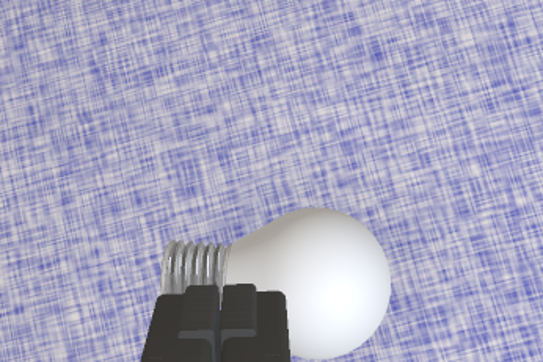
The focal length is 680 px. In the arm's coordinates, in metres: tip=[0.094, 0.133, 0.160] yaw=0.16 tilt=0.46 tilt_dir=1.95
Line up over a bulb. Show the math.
Bulb: pixel (302, 265)
Spot straight below the gripper: (265, 291)
Error right in the image ~ 0.014 m
Error up in the image ~ 0.009 m
Image right, in the arm's axes = (cos(yaw), sin(yaw)) = (cos(0.16), sin(0.16)) = (0.987, 0.159)
Image up, in the arm's axes = (-sin(yaw), cos(yaw)) = (-0.159, 0.987)
Move = error right * image right + error up * image up = 0.014 * (0.987, 0.159) + 0.009 * (-0.159, 0.987) = (0.012, 0.011) m
New position = tip + move = (0.094, 0.133) + (0.012, 0.011) = (0.106, 0.144) m
Length of the move = sqrt(0.012**2 + 0.011**2) = 0.016 m
Lined up already (within 0.02 m)? 0.016 < 0.02, so yes
